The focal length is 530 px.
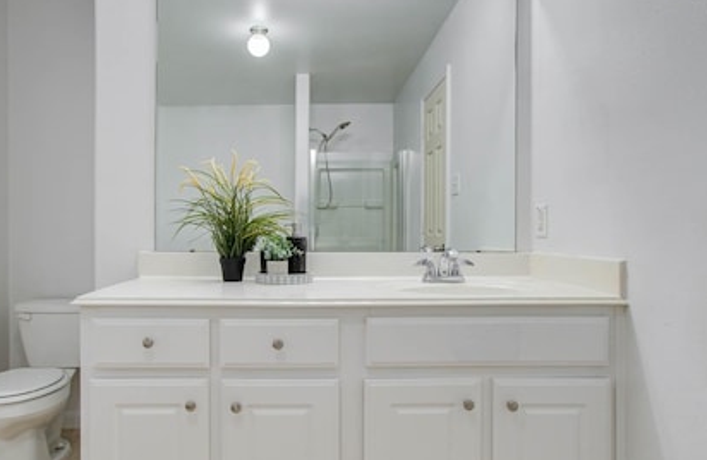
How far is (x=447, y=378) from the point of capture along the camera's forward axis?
4.65 ft

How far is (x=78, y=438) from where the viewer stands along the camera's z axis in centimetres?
239

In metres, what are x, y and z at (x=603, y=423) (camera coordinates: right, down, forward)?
(0.65, 0.51, 1.44)

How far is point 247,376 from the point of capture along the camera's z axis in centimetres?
137

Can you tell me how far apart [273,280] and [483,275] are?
0.79 meters

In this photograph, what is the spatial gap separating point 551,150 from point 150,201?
144 cm

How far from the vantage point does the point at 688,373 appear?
4.02 feet

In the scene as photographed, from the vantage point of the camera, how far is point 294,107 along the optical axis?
200cm

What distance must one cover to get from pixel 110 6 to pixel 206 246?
96cm

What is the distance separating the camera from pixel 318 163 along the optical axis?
2.00 meters

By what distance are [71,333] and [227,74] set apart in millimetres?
1330

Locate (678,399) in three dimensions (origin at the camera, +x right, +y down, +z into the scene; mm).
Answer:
(730, 384, 1258)

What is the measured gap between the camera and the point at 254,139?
197 cm

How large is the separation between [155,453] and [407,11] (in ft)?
5.68

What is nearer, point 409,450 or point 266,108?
point 409,450

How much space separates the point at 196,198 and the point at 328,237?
52cm

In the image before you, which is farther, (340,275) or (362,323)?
(340,275)

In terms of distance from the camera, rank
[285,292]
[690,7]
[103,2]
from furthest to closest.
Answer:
[103,2] → [285,292] → [690,7]

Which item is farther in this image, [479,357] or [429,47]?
[429,47]

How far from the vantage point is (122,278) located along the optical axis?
1.88 meters

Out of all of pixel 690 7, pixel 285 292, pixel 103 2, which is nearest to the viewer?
pixel 690 7

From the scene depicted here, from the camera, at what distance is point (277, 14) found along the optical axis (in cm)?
198

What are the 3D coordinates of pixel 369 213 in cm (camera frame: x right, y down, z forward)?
(5, -6, 200)
